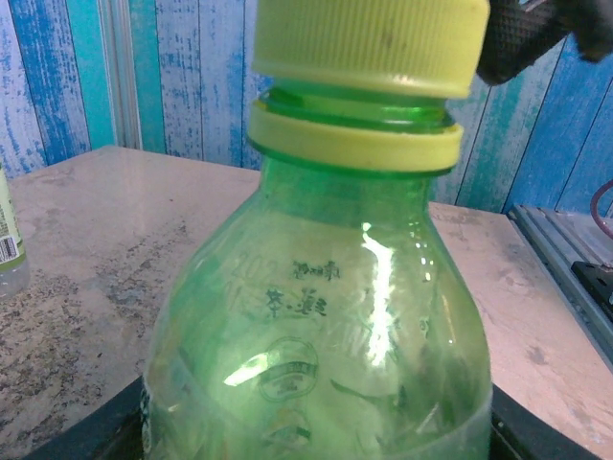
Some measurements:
| depth to point 51,218 | 17 inches. |
| farther of point 176,144 and point 577,366 | Point 176,144. |
| point 599,90 rearward offset from point 115,275 | 8 inches. |
| distance point 51,218 to point 577,366 | 22 inches. |
